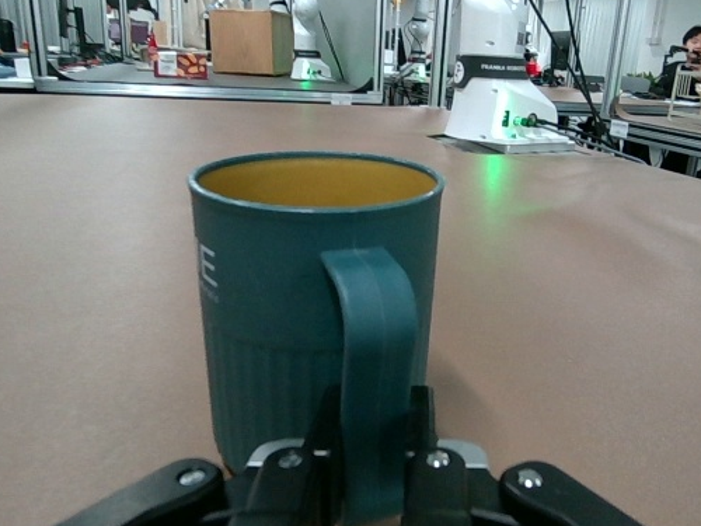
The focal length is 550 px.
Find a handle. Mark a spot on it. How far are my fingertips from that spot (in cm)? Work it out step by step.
Where the fingertips would meet: pixel (377, 417), depth ~ 16.4 cm
Handle: pixel (373, 286), depth ~ 12.2 cm
Ahead = object depth - fingertip depth = 12.2 - 16.4 = -4.2 cm
Right of the fingertips ~ 0.2 cm
Down from the fingertips ~ -4.5 cm
Total distance = sqrt(ahead**2 + right**2 + down**2) = sqrt((-4.2)**2 + 0.2**2 + (-4.5)**2) = 6.2 cm
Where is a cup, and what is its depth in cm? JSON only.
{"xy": [317, 241], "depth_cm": 12.9}
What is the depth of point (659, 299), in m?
0.336
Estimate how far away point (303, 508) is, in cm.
9.8
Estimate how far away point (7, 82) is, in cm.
165.6
